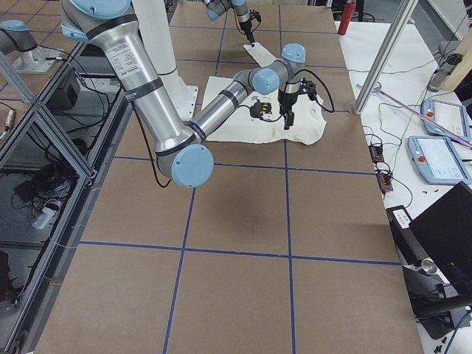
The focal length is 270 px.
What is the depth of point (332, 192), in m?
1.17
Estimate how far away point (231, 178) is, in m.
1.20
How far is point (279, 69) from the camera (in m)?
0.84
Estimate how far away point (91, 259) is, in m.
1.00
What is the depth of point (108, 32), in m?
0.57
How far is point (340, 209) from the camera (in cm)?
111.5
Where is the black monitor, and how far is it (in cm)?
(441, 237), 88.2 cm
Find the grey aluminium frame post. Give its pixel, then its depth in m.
(381, 63), 1.185 m
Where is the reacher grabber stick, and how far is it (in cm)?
(378, 88), 170.0 cm
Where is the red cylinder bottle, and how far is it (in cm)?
(349, 11), 196.3 cm
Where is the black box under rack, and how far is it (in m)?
(64, 97), 2.407 m
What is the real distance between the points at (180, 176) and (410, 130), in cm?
140.5
